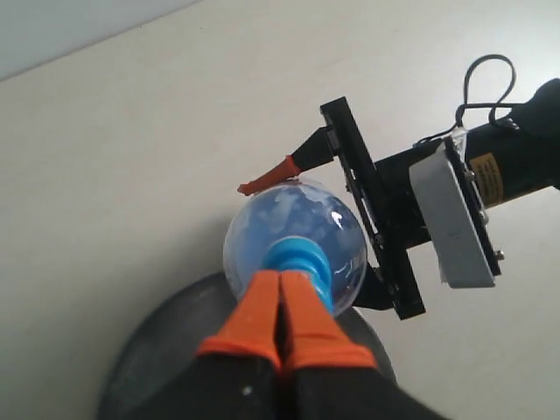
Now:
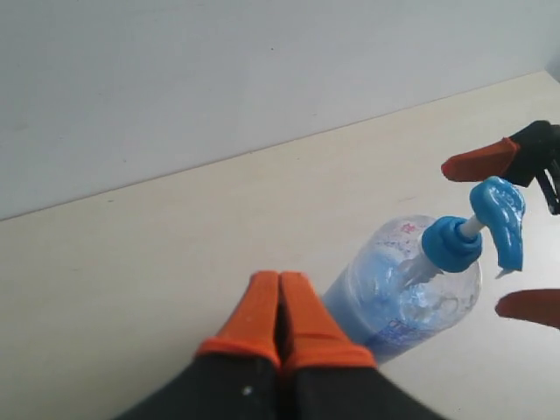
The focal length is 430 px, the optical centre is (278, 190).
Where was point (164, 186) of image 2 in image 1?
[39, 83]
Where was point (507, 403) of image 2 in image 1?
[430, 261]
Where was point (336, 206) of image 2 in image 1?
[253, 83]
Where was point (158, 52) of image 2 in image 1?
out of view
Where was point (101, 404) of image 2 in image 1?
[14, 336]
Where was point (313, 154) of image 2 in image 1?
[221, 21]
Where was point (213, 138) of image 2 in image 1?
[87, 14]
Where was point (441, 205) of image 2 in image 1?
[368, 68]
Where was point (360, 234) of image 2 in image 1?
[282, 112]
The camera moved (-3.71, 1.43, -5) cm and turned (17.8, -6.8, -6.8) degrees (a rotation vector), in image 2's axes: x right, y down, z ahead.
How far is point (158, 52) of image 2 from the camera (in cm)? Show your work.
Same point in image 1: out of view, so can't triangulate
Estimated depth ≈ 36.9 cm
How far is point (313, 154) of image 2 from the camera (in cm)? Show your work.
Same point in image 1: (221, 21)
Lens distortion: small
Corrected for the turn = (221, 21) rotated by (-17.8, 6.8, 6.8) degrees = (286, 161)
Disparity in x = 286 − 313 = -27 px
Pixels from centre = 286 − 278 = 8 px
Depth = (focal length × move right − pixels from centre × move ahead) ÷ disparity = (430 × (-3.71) − 8 × (-5)) ÷ (-27) = (-1595.3 − (-40)) ÷ (-27) = -1555.3 ÷ (-27) = 57.6 cm
